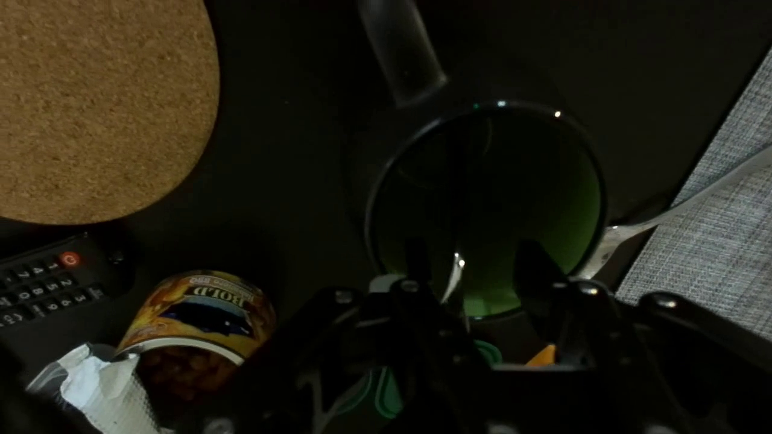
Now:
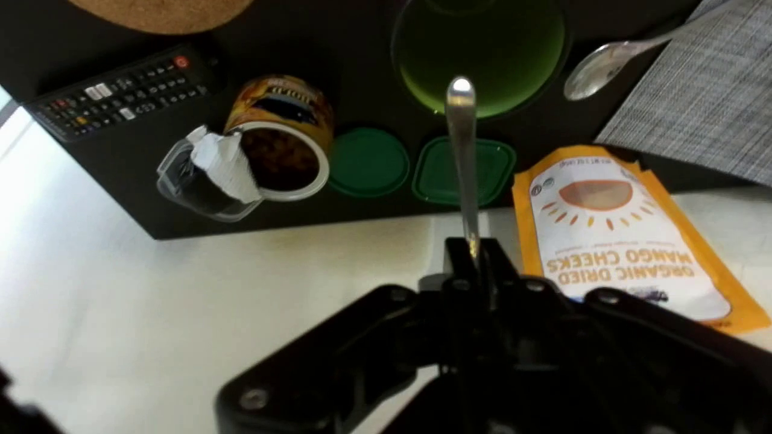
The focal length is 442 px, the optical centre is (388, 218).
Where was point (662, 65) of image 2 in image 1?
[652, 250]
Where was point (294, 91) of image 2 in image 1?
[223, 292]
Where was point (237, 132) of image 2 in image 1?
[134, 354]
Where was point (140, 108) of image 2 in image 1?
[1, 319]
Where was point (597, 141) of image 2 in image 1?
hidden
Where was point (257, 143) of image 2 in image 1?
[167, 362]
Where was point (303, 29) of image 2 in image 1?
[240, 217]
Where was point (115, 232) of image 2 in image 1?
out of view
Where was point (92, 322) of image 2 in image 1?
out of view
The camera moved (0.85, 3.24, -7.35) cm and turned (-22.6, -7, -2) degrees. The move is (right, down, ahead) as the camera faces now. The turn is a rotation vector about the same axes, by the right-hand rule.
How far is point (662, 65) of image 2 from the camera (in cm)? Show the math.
In image 1: (652, 250)
Lens distortion: small
With the camera's turn undone = (652, 250) rotated by (22.6, 7, 2) degrees = (750, 77)
Parallax in x = 750 - 662 = 88 px
Pixels from centre = 750 - 388 = 362 px
Depth = (focal length × move right - pixels from centre × move ahead) / parallax = (442 × 0.85 - 362 × (-7.35)) / 88 = (375.7 - (-2660.7)) / 88 = 3036.4 / 88 = 34.5 cm
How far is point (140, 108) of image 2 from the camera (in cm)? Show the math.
In image 1: (1, 319)
Lens distortion: small
With the camera's turn undone = (1, 319) rotated by (22.6, 7, 2) degrees = (89, 129)
Parallax in x = 89 - 140 = -51 px
Pixels from centre = 89 - 388 = -299 px
Depth = (focal length × move right - pixels from centre × move ahead) / parallax = (442 × 0.85 - (-299) × (-7.35)) / (-51) = (375.7 - 2197.65) / (-51) = -1821.95 / (-51) = 35.7 cm
